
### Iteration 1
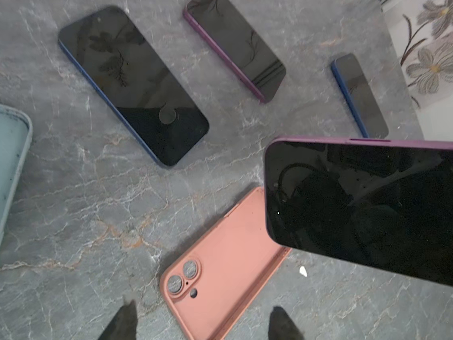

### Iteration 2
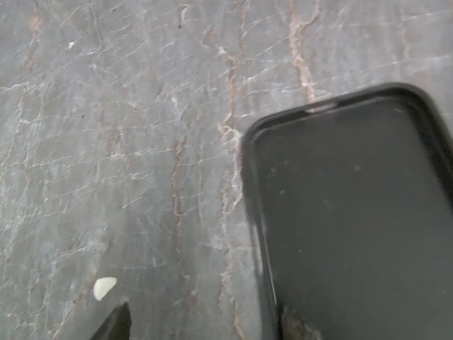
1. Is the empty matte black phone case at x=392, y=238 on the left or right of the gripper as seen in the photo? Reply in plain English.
The side of the gripper that the empty matte black phone case at x=392, y=238 is on is the right.
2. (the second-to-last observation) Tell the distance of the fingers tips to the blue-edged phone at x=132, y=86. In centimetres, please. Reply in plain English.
Distance from the claw tips to the blue-edged phone at x=132, y=86 is estimated at 20.4 cm.
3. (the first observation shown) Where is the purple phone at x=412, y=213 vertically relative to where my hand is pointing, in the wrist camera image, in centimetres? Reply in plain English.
On the wrist cam picture, the purple phone at x=412, y=213 is away from where the fingers aim, vertically, by 0.8 cm up.
